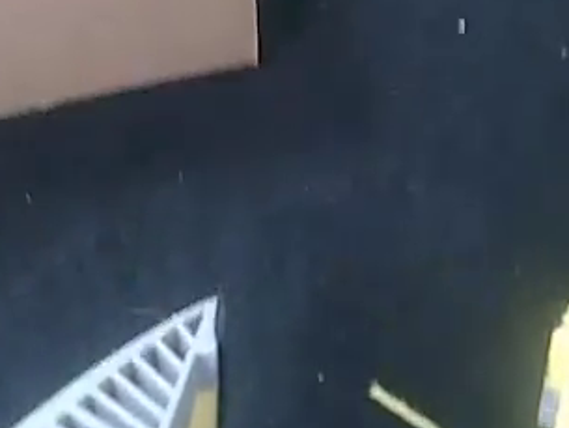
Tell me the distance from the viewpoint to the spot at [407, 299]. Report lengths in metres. 0.192m
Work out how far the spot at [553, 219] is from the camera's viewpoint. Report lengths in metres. 0.199m
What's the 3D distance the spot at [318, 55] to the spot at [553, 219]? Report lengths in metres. 0.072m
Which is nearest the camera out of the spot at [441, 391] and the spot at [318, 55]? the spot at [441, 391]
